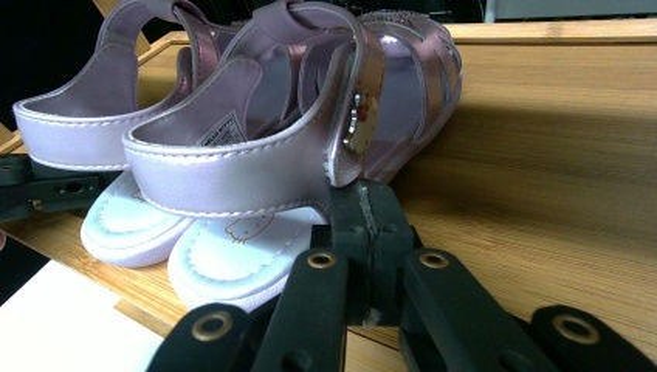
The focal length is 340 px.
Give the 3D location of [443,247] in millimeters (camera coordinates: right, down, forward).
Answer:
(39, 21, 113)

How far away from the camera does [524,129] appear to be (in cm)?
14.4

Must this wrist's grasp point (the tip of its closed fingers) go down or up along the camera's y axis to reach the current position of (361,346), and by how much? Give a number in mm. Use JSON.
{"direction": "down", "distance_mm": 38}

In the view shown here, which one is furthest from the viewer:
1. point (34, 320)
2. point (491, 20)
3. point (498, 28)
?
point (491, 20)

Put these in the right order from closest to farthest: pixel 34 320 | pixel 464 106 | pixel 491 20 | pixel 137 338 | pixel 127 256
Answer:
pixel 127 256
pixel 464 106
pixel 137 338
pixel 34 320
pixel 491 20

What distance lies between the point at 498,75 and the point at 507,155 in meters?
0.063

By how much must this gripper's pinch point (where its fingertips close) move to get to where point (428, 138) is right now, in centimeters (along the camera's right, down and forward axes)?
(3.4, -2.7, 3.3)

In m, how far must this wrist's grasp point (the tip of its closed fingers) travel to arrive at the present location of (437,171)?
0.047

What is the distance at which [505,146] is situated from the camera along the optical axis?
140 millimetres

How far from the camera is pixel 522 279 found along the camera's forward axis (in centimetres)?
10.0

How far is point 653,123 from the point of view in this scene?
0.433 feet

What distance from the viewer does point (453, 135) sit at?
0.497 ft

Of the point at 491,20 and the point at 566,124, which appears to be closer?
the point at 566,124

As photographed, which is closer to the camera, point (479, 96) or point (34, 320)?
point (479, 96)

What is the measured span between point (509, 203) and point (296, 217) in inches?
2.99

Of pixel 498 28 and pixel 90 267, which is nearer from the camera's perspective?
pixel 90 267

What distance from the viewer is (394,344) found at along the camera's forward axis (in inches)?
3.60

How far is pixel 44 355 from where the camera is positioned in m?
0.330

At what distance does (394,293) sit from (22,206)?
159 mm

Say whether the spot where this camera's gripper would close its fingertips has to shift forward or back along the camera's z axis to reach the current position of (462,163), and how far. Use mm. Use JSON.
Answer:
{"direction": "forward", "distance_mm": 26}

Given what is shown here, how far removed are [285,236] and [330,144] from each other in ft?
0.110

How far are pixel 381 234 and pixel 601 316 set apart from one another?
69mm

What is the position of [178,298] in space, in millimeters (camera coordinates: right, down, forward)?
(-45, 34, 100)

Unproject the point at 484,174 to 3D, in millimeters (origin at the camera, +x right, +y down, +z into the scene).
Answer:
(61, -4, 132)

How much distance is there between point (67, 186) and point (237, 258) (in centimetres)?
10.2

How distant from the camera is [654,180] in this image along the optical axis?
0.375ft

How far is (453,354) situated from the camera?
0.160ft
